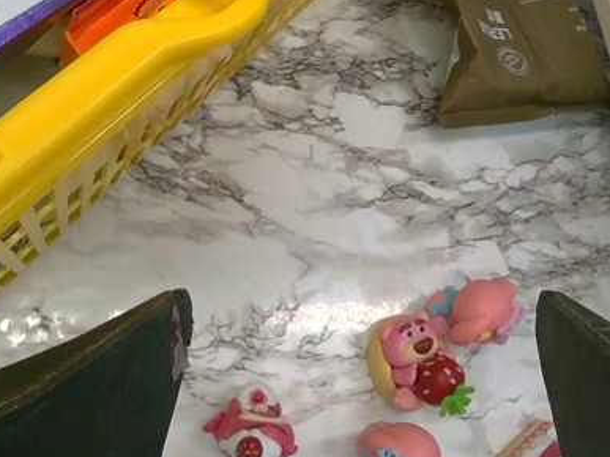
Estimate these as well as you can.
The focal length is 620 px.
What's the distance to the surface at (x=606, y=426) from the camera position? 0.098 m
Work out how far the surface at (x=289, y=55) is from the camera's viewpoint. 0.443 m
Is the surface at (x=390, y=314) more than 0.7 m from where the picture was taken? no
Length of the straight line joining the surface at (x=606, y=426) and the surface at (x=3, y=338)? 0.327 m
Quick one: depth of the surface at (x=327, y=232)? 0.418 m
The surface at (x=3, y=338) and the surface at (x=543, y=46): which one is nearer to the camera? the surface at (x=3, y=338)
